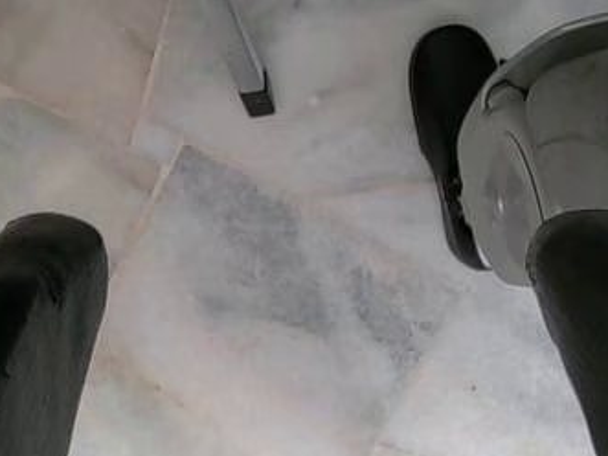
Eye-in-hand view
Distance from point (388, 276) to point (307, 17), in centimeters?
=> Roughly 21.7 cm.
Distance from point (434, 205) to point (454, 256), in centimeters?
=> Roughly 4.5 cm.
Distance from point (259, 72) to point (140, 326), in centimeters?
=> Roughly 24.2 cm.
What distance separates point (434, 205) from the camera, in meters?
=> Roughly 0.598 m.
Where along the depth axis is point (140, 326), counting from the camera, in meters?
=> Roughly 0.639 m.
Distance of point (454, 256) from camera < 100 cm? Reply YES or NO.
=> YES.
